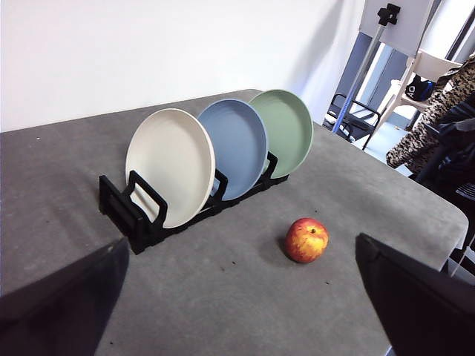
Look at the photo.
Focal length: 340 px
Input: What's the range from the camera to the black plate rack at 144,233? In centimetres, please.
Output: Roughly 54.4 cm.
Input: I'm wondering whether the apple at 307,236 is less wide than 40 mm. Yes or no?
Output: No.
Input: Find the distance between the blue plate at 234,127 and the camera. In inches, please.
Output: 26.5 in or so.
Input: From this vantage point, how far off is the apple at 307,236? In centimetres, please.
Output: Approximately 57.5 cm.
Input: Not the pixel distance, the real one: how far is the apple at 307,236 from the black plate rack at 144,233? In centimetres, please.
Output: The distance is about 27.1 cm.
